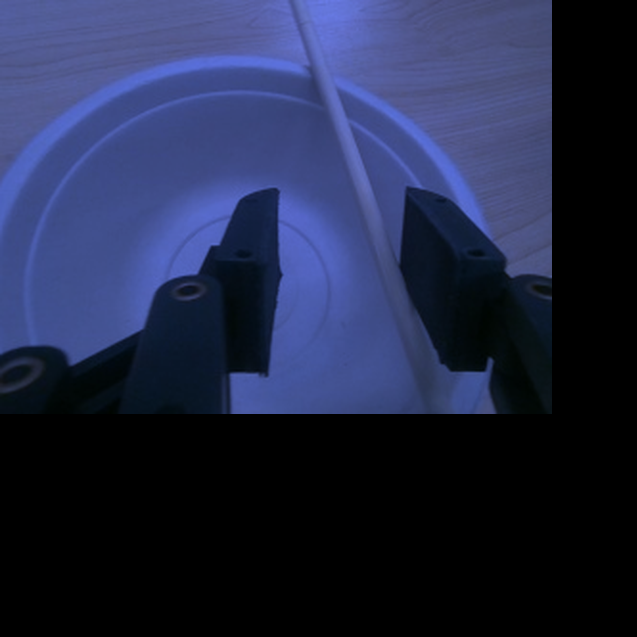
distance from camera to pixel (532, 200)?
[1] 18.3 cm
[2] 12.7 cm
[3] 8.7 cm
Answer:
[1]
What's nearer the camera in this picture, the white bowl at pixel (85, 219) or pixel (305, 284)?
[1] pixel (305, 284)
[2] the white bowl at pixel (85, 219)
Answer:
[2]
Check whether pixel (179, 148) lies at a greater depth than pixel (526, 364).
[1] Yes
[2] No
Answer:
[1]
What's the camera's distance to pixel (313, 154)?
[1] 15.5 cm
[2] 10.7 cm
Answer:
[1]
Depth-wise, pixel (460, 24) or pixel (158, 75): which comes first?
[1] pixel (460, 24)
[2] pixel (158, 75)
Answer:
[2]
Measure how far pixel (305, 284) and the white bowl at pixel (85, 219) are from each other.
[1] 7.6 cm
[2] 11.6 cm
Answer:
[1]
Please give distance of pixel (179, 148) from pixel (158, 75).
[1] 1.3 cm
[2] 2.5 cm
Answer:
[2]
